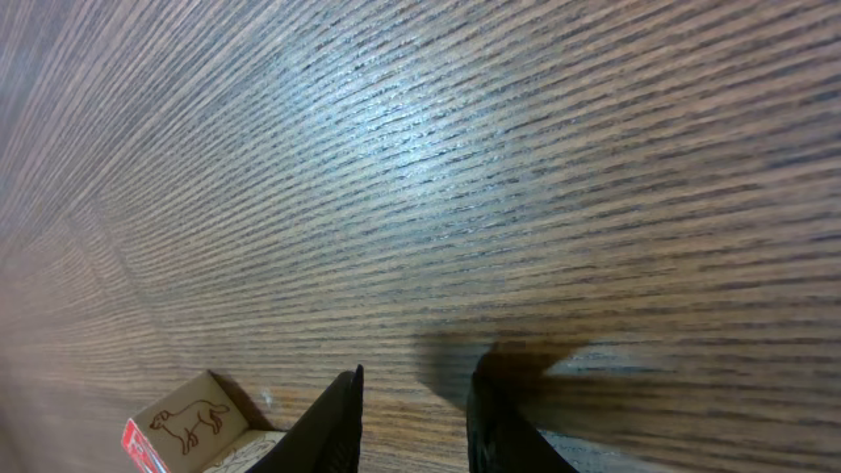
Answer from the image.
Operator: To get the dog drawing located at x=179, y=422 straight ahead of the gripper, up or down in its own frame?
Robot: Down.
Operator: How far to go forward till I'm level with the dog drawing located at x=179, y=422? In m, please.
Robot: 0.036 m.
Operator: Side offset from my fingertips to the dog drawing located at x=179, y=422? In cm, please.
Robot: 8.4 cm to the left.
